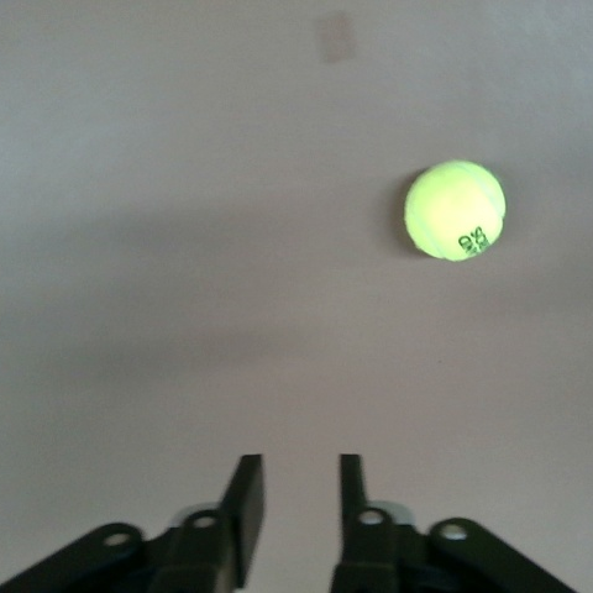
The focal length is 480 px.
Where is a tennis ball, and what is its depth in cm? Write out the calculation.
Pixel: (455, 206)
Edge pixels: (405, 210), (504, 210)
Size in the image = 504 - 405 = 99 px
Actual size ≈ 6.8 cm
Depth = focal length * actual size / size in the image = 480 * 6.8 / 99 = 33.0 cm
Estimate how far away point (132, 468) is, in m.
0.431
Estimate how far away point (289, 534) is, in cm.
46.0
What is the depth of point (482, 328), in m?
0.392
